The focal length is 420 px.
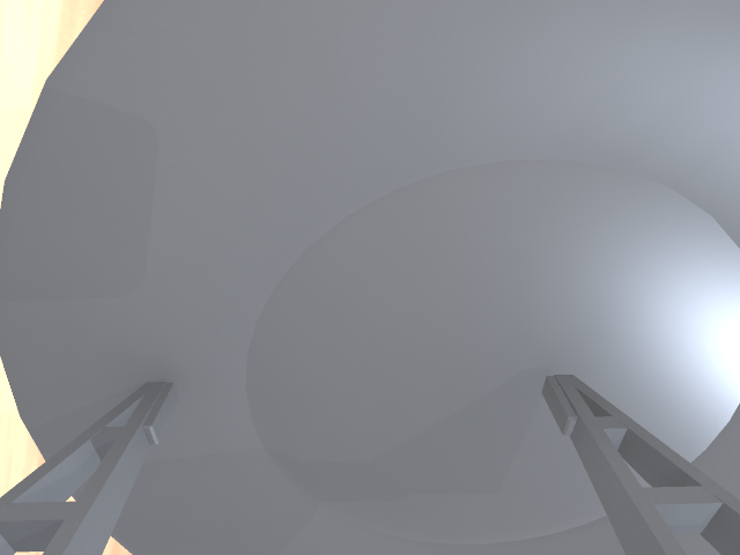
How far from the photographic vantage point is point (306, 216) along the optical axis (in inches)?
3.66

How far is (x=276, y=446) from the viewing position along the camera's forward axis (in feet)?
0.43

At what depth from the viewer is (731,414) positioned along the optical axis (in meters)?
0.12

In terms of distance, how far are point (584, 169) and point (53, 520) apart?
0.404ft

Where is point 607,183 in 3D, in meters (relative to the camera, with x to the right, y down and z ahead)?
(0.051, -0.020, 0.091)

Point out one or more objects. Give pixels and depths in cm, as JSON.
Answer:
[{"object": "plate", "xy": [380, 263], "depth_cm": 10.1}]

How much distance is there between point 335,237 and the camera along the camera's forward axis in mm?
98

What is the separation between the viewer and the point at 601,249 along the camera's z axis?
9.9cm

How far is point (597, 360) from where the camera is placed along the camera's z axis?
0.12 meters

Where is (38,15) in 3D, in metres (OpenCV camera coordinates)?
(-0.063, -0.050, 0.080)

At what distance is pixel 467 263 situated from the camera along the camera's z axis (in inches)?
3.96

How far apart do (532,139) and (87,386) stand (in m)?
0.12

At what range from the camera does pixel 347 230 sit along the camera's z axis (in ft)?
0.32

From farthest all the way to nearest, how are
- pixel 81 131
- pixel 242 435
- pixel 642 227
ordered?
pixel 242 435 > pixel 642 227 > pixel 81 131

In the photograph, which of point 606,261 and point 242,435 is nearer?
point 606,261

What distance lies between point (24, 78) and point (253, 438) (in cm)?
10.6

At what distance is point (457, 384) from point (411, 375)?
0.01 m

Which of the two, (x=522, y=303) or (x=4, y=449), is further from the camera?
(x=4, y=449)
